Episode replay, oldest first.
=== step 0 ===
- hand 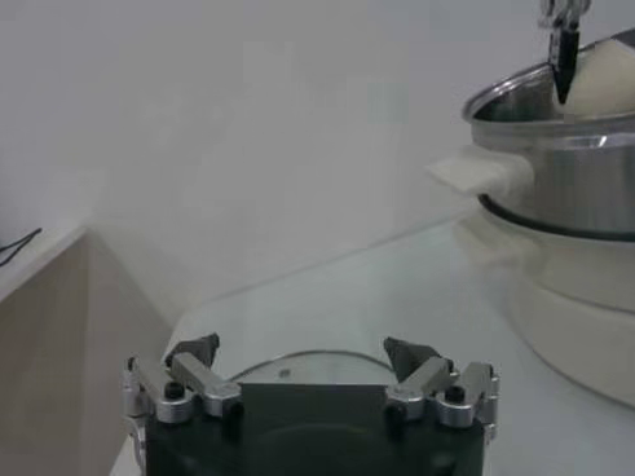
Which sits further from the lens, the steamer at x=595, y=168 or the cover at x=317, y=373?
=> The cover
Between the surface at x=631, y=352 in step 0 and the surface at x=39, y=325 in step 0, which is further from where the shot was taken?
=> The surface at x=39, y=325 in step 0
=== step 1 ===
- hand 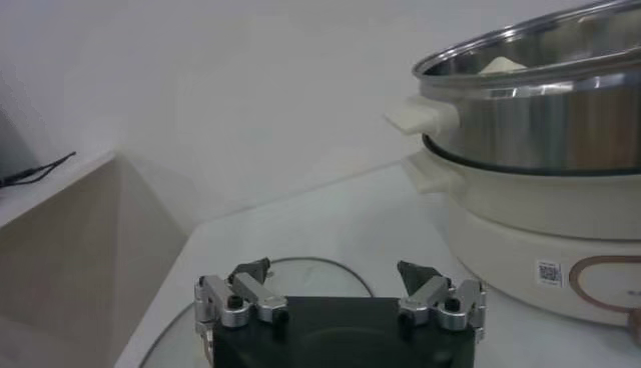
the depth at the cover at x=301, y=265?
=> 45.6 centimeters
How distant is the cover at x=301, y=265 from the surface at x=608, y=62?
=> 37.4 centimeters
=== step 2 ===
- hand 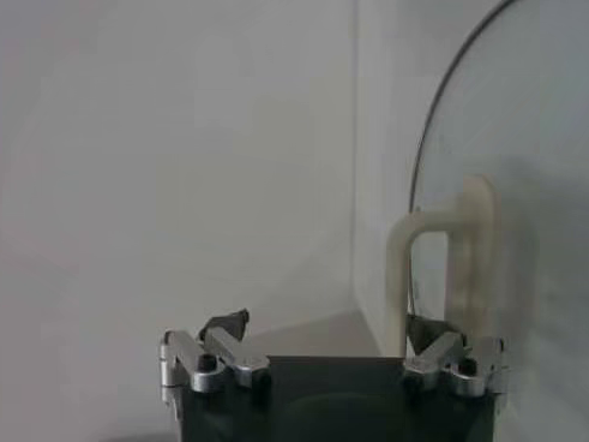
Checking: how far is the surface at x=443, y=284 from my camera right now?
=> 30.3 centimeters
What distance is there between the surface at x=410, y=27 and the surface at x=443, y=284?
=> 20.9 centimeters
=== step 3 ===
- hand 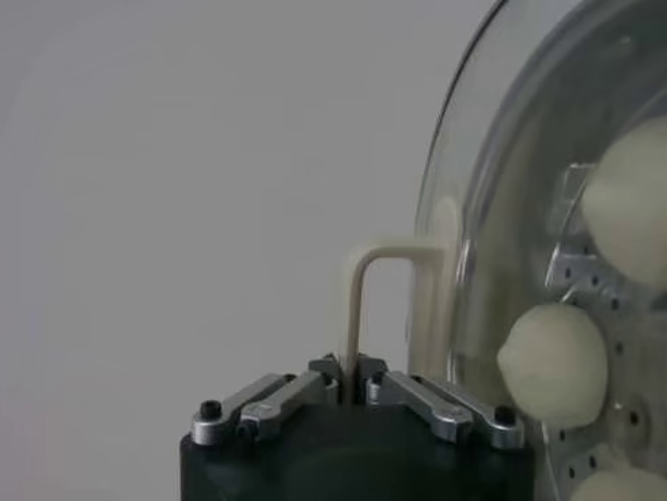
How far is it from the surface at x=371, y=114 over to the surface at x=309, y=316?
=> 24.4 centimeters
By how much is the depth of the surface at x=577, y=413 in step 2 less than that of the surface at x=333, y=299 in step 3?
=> 35.0 centimeters
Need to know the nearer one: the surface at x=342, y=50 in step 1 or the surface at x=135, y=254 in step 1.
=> The surface at x=342, y=50 in step 1
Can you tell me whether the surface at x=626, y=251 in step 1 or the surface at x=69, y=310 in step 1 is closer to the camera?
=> The surface at x=626, y=251 in step 1
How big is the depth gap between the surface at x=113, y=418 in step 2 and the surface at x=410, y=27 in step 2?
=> 31.7 centimeters
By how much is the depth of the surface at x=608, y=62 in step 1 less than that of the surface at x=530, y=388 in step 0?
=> 17.9 centimeters
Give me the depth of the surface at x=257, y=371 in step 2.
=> 14.8 centimeters
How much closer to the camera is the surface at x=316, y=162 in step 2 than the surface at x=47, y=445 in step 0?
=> 28.2 centimeters
